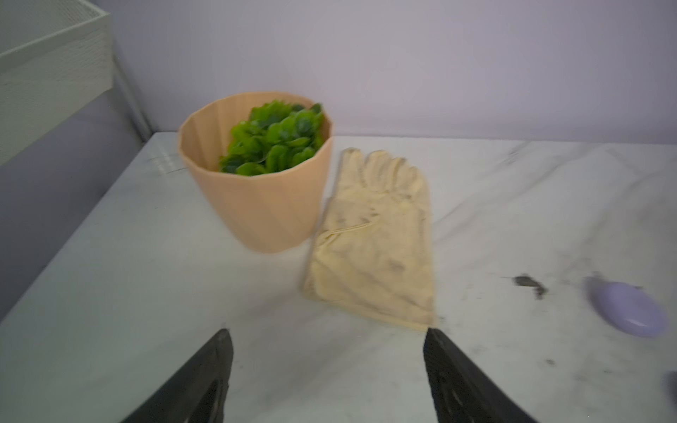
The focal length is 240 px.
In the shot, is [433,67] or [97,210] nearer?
[97,210]

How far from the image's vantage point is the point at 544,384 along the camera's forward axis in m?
0.202

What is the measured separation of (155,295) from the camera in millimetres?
241

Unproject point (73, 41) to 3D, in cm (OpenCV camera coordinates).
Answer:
(-18.8, -11.3, 17.2)

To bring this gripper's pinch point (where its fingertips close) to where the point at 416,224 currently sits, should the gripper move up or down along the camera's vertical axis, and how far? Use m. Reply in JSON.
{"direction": "up", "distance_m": 0.033}

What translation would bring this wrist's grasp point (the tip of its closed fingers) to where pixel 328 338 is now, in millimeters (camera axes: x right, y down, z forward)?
(-3, 62, 126)

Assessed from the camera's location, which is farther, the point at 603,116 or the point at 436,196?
the point at 603,116

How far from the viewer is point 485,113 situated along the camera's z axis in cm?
44.6

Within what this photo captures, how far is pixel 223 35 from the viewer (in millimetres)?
358

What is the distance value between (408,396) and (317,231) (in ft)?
0.560

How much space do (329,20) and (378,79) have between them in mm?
112

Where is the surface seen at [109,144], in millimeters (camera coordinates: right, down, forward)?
(-353, -95, 378)

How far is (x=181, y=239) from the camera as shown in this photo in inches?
11.19

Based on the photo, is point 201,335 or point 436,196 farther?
point 436,196

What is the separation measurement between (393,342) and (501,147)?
389 millimetres

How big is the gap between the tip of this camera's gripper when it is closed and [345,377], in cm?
13.6

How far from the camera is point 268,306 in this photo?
238 millimetres

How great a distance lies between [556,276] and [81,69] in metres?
0.489

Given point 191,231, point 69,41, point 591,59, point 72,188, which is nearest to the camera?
point 69,41

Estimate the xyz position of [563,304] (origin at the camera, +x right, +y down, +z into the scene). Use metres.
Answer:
(0.241, 0.093, 0.247)

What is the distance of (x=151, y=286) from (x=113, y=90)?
332mm

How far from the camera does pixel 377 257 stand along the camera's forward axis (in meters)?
0.271

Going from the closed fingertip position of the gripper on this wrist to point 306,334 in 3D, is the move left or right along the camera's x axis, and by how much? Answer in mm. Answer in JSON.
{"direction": "left", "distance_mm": 23}

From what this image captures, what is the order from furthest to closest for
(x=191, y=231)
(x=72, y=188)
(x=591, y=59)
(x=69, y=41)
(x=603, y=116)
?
(x=603, y=116), (x=591, y=59), (x=72, y=188), (x=191, y=231), (x=69, y=41)

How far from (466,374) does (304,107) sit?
249 mm

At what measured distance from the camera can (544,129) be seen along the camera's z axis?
46.9 centimetres

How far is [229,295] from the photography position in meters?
0.244
